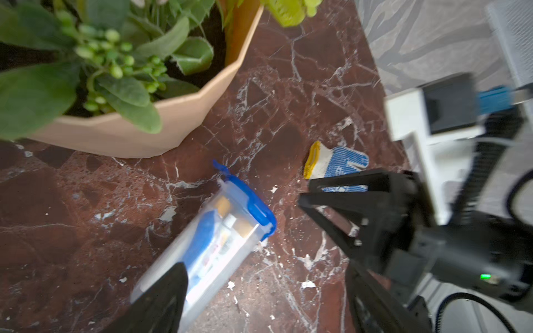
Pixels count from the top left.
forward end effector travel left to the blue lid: 94 millimetres
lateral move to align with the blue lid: 5 millimetres left
